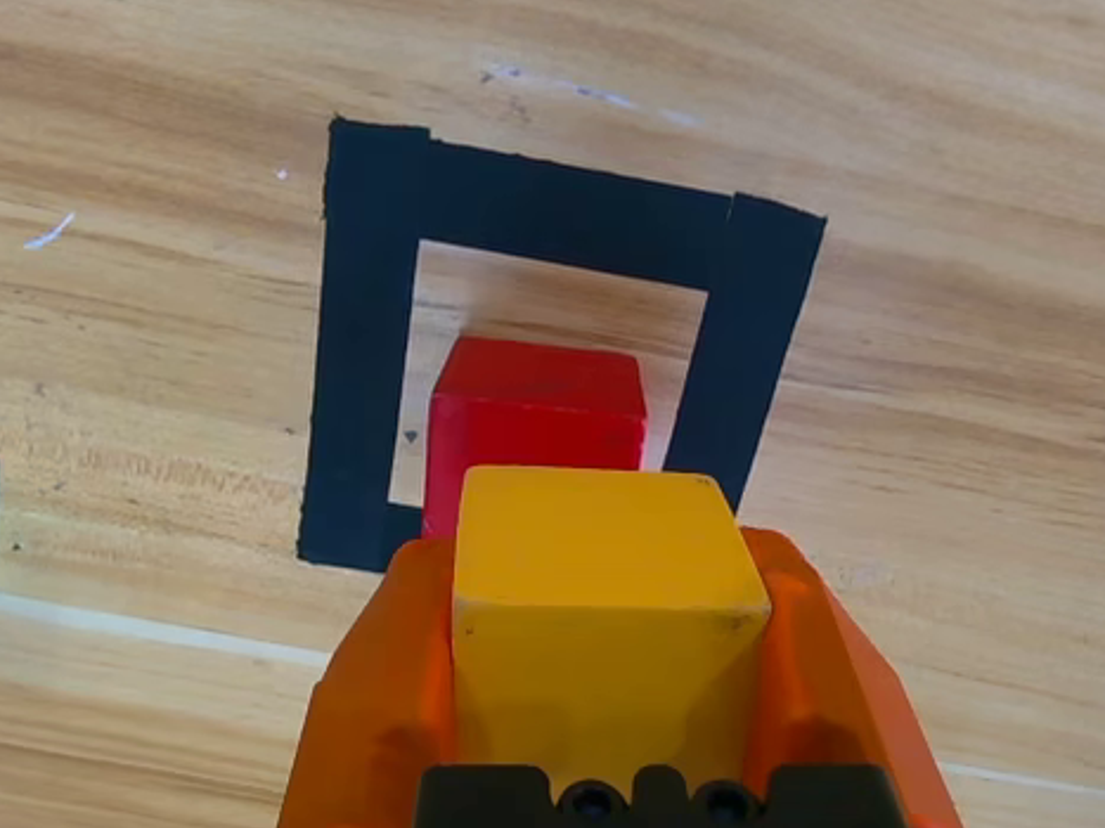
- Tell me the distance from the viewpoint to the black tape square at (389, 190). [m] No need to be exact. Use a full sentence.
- Measured from the camera, the black tape square at (389, 190) is 0.19m away.
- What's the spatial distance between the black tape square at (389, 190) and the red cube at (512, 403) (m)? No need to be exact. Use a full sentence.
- The segment joining the black tape square at (389, 190) and the red cube at (512, 403) has a length of 0.06m.
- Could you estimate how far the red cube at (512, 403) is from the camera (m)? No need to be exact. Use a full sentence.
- The distance between the lens and the red cube at (512, 403) is 0.17m.
